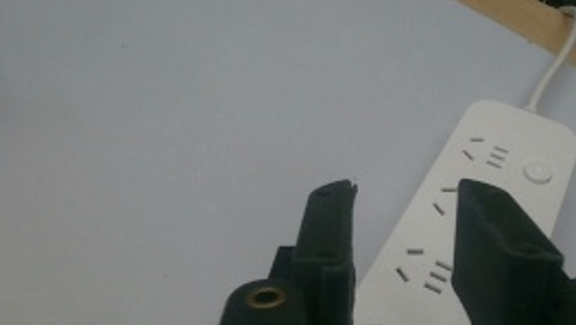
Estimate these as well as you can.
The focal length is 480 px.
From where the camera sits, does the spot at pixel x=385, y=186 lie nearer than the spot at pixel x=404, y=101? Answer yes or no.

Yes

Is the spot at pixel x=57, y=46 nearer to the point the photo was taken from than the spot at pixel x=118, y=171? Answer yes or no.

No

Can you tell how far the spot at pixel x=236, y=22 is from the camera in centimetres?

About 40.3 cm from the camera.

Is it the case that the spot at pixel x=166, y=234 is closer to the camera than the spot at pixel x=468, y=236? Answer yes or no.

No

